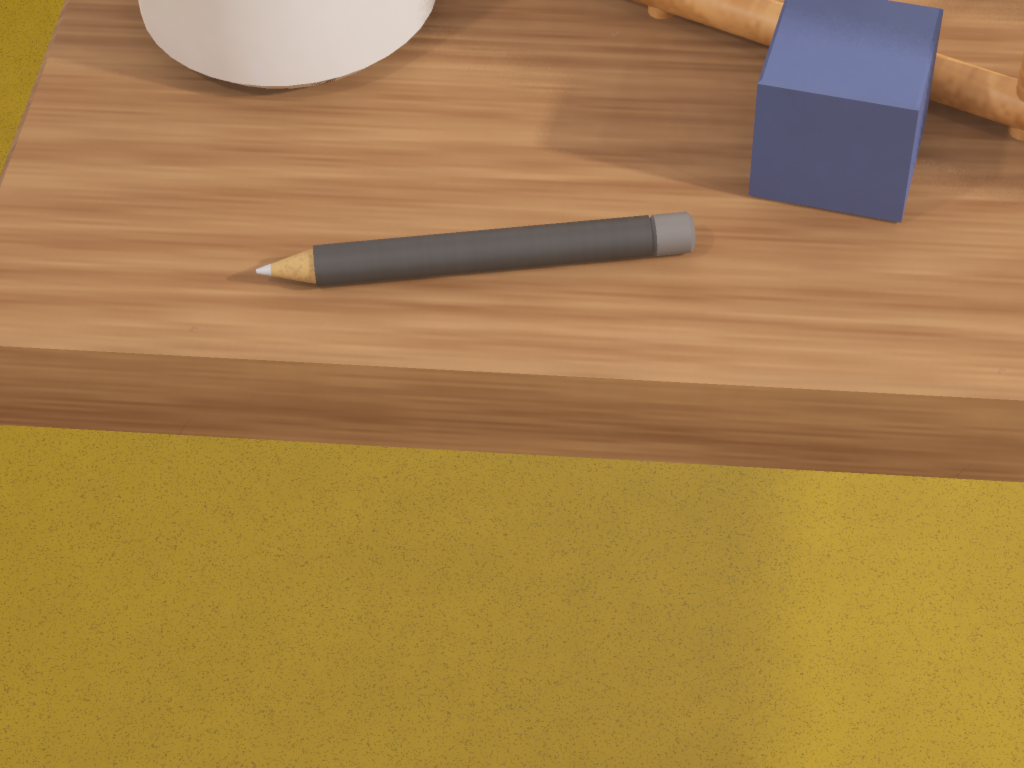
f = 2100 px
How far from the block at (844, 104) is point (873, 101) (centimeters)? Answer in JSON. Answer: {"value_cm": 0.6}
what depth is point (777, 0) at
I need it in centimeters. Answer in JSON. Answer: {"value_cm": 50.2}
Find the depth of the pen at (489, 250). I need it in centimeters. Answer in JSON. Answer: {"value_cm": 43.8}
Calculate the distance from the pen at (489, 250) to point (27, 366). I need it in centimeters. Answer in JSON. Answer: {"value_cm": 10.0}
